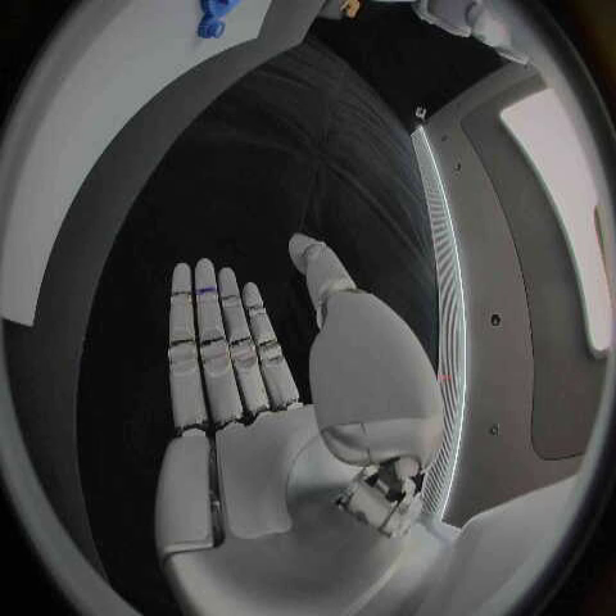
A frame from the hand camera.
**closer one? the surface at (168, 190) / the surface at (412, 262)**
Should be the surface at (168, 190).

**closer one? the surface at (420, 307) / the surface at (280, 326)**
Should be the surface at (280, 326).

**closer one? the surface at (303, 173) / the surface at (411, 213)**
Should be the surface at (303, 173).

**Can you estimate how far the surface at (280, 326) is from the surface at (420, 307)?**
It comes to 101.0cm.

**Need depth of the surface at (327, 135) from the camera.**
Around 78.3cm.

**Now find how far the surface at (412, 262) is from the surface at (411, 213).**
37.9cm

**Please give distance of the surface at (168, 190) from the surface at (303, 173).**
I get 52.6cm.

